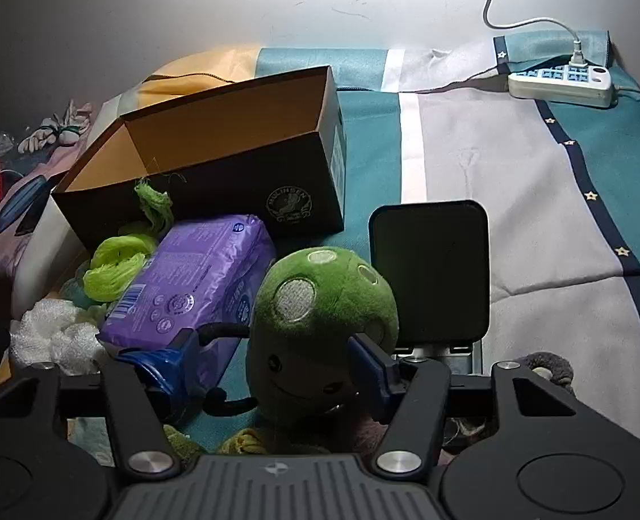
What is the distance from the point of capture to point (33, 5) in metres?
0.70

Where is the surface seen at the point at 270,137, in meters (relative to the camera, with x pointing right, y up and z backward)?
(-0.068, 0.172, -0.578)

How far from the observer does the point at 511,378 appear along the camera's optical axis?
0.08m

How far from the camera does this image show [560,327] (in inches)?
11.30

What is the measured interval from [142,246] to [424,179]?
1.015 ft

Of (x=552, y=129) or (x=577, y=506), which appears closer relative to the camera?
(x=577, y=506)

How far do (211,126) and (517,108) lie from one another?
0.44 meters

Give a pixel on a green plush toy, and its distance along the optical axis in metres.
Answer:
(324, 317), 0.200 metres

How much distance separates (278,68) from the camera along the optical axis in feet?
2.28

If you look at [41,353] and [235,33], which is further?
[235,33]

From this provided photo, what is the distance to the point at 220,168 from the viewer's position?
369mm

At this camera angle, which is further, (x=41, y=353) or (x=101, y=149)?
(x=101, y=149)

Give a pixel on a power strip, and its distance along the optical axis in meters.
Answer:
(563, 84), 0.503 meters

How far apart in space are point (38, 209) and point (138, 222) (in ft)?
1.42

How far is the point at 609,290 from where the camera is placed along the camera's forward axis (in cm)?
29.3

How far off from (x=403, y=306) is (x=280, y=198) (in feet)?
0.63

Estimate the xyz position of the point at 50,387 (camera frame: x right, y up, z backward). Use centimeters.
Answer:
(-5.3, -2.7, -7.0)

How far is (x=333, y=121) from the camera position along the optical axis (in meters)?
0.45

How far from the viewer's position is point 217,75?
0.71 m
